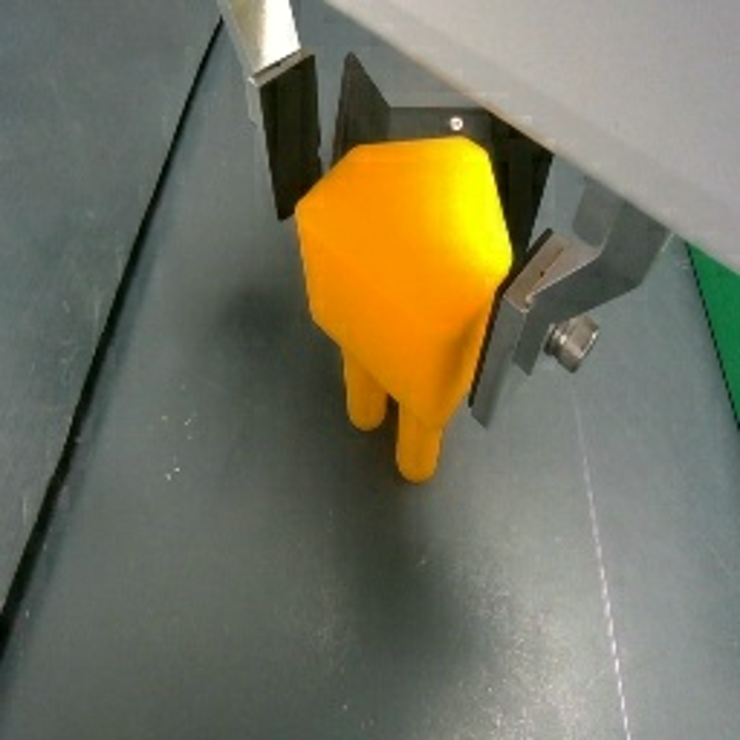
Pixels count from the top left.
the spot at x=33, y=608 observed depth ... 19.3 cm
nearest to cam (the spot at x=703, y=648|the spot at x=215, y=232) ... The spot at x=703, y=648
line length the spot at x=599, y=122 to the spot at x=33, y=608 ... 24.2 cm
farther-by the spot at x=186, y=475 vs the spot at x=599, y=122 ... 15.6 cm
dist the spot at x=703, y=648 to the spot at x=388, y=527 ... 12.9 cm
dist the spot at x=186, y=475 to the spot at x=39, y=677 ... 8.1 cm
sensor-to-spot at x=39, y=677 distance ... 18.2 cm
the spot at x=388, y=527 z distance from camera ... 20.2 cm
